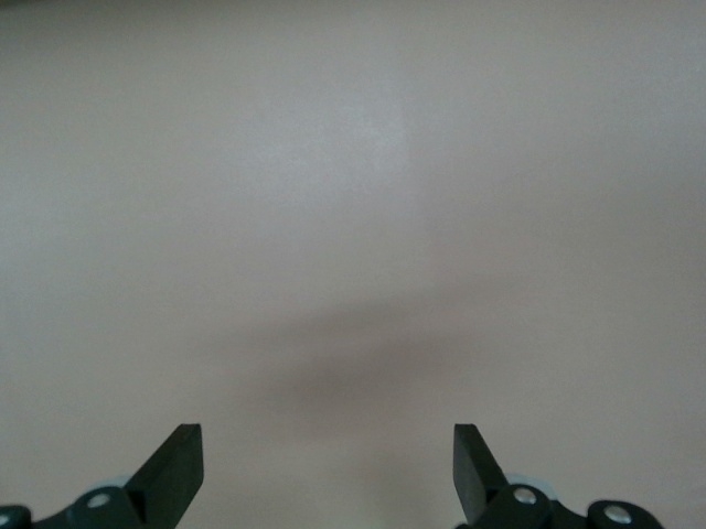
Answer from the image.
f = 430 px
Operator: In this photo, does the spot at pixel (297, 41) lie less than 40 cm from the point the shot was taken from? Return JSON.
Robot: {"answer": false}
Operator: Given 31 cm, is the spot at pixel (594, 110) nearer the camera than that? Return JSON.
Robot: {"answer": false}
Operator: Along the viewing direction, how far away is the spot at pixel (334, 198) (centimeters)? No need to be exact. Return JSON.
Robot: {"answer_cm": 59}
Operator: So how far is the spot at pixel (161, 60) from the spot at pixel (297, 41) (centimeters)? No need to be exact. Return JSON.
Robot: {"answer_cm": 18}
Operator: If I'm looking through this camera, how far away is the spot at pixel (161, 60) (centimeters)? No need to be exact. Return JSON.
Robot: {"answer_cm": 56}
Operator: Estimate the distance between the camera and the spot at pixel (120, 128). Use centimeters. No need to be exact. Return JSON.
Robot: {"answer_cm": 57}
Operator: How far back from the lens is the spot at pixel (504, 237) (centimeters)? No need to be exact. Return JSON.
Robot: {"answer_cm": 60}
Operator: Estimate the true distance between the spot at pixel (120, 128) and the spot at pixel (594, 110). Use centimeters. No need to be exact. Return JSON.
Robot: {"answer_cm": 64}
